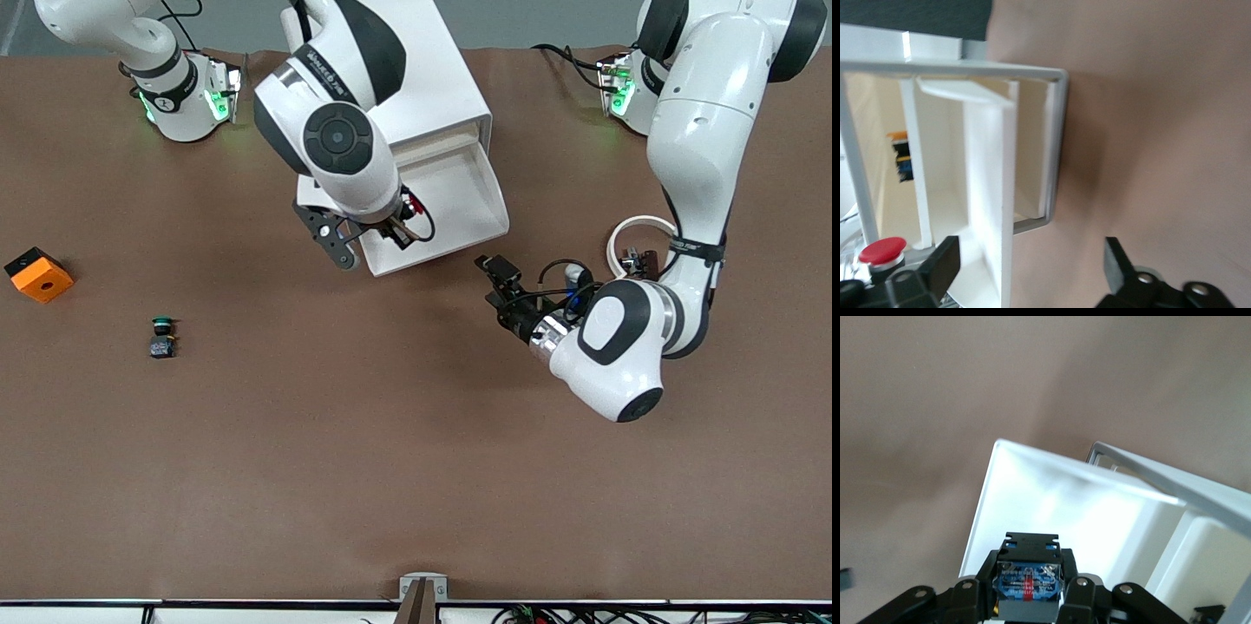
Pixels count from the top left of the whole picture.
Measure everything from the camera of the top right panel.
Tell me the sideways distance I'd have to cover to line up with the red cap at (881, 249). Tell me briefly. -> Looks like 158 mm to the left.
Compute the distance along the gripper's forward axis from the finger tips to the red cap at (881, 249). Tell me briefly. -> 83 mm from the fingertips.
